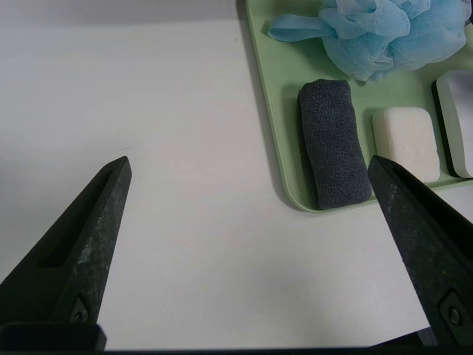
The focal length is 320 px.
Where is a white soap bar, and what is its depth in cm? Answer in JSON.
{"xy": [402, 124], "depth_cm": 34.0}
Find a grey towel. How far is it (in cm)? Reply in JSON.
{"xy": [327, 112], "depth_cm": 30.6}
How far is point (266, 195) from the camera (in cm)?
32.4
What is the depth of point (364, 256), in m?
0.337
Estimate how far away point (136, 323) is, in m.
0.278
